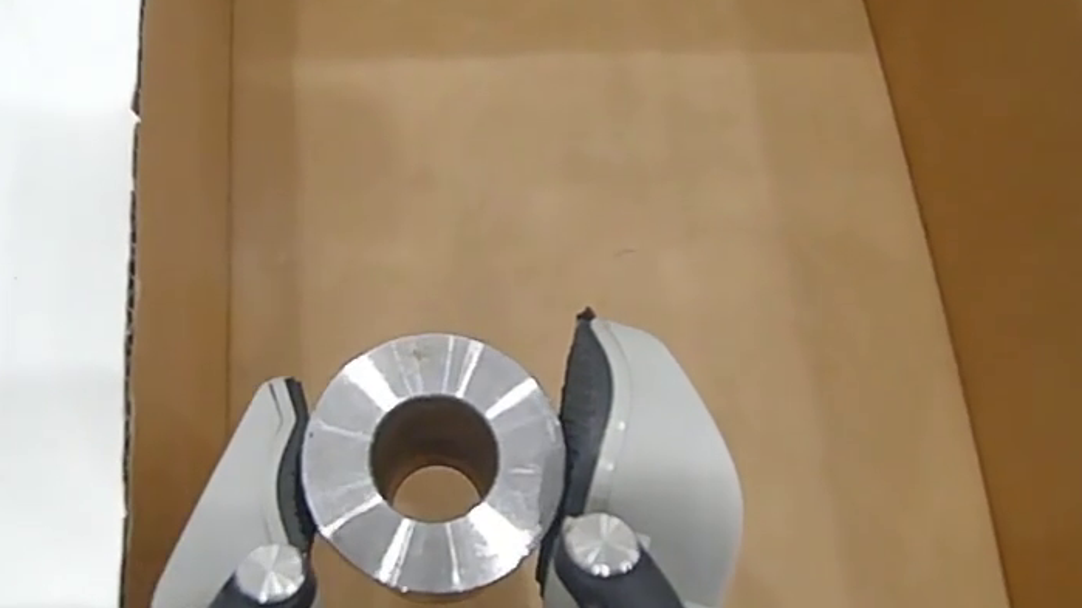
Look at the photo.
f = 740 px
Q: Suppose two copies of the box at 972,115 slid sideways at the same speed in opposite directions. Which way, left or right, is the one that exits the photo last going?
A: Left.
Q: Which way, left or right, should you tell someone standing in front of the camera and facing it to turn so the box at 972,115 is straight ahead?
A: Left.
